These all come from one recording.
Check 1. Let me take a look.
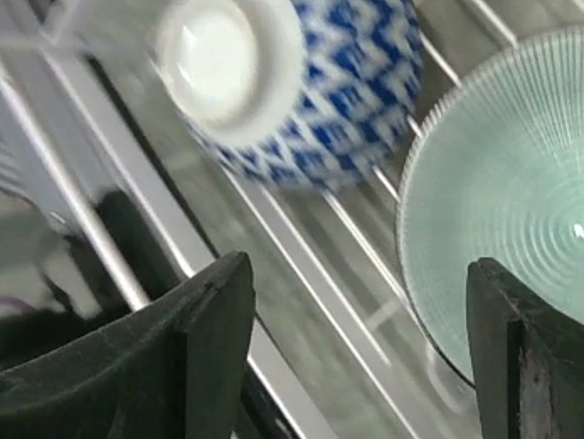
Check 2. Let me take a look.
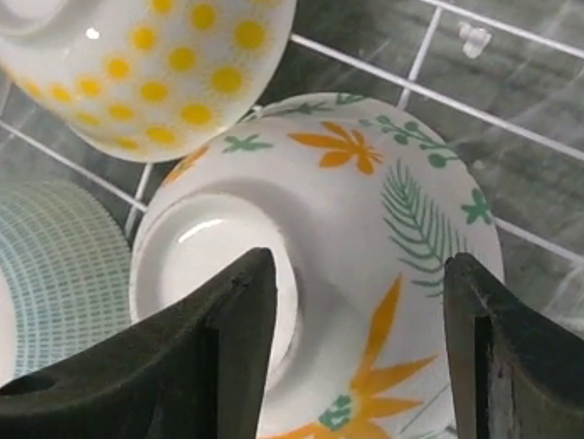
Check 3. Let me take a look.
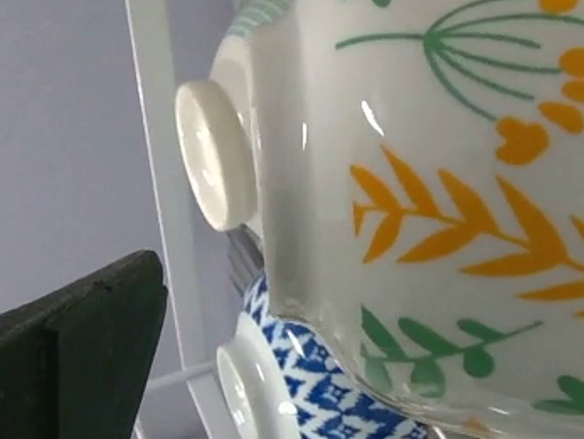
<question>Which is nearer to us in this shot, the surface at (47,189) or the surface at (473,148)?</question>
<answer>surface at (473,148)</answer>
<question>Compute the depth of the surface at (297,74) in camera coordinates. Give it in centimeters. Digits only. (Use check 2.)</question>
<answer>27.2</answer>
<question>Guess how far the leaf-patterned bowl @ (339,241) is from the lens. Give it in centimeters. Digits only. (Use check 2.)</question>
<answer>16.0</answer>
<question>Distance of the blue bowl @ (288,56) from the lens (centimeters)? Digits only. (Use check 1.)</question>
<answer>23.2</answer>
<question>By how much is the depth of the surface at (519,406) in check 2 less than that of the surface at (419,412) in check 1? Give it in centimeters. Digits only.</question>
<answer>26.2</answer>
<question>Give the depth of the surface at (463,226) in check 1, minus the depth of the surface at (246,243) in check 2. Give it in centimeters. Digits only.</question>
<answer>3.8</answer>
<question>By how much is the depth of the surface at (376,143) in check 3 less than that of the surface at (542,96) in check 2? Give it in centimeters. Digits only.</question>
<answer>15.0</answer>
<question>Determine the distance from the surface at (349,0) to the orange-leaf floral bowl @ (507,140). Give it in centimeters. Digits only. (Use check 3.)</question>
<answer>2.4</answer>
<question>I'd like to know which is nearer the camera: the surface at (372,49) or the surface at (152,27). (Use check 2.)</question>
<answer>surface at (152,27)</answer>
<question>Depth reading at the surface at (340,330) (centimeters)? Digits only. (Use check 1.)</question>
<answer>36.0</answer>
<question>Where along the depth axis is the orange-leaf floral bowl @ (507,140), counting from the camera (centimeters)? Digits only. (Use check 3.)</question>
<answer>6.7</answer>
